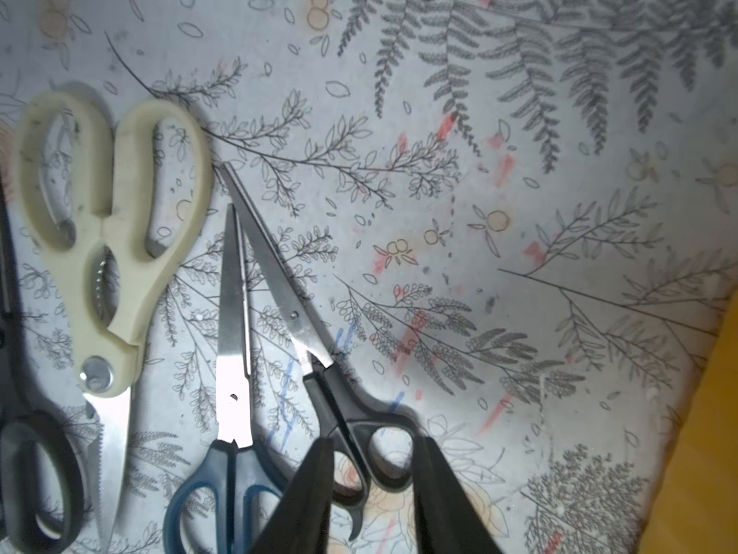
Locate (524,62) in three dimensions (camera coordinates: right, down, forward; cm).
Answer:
(6.1, -7.8, 12.0)

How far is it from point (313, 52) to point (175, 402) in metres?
0.16

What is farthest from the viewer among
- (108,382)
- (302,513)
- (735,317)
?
(108,382)

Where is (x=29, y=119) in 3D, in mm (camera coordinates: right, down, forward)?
(-141, -61, 130)

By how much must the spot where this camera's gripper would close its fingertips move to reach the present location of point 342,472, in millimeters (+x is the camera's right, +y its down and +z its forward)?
(-14, 34, 48)

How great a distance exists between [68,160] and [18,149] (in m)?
0.01

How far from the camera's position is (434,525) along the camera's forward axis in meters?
0.07

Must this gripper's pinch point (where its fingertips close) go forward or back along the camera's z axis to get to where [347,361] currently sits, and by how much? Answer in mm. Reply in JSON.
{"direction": "forward", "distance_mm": 43}

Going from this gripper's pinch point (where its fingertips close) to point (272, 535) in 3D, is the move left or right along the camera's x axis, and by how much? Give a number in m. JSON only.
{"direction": "left", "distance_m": 0.020}

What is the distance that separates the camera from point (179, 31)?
13.1cm

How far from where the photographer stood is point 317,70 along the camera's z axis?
0.418ft

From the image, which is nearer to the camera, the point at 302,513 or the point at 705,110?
the point at 302,513

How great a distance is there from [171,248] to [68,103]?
0.07 meters

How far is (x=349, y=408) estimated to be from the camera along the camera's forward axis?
0.442 ft

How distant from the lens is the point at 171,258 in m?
0.13

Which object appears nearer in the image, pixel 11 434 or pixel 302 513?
pixel 302 513

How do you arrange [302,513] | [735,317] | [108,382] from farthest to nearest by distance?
1. [108,382]
2. [735,317]
3. [302,513]

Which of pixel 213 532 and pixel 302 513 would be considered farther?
pixel 213 532

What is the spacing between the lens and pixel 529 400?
132 mm

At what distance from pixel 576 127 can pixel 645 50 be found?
3.4 cm

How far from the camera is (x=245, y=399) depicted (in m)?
0.14

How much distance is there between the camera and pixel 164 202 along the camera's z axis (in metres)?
0.14

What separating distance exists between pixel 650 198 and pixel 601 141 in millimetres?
28

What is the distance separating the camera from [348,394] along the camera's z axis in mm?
135

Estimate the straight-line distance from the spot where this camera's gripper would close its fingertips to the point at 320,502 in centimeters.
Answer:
2.5

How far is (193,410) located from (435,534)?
0.414 feet

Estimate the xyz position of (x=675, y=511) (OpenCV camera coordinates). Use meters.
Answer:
(0.117, 0.083, 0.117)
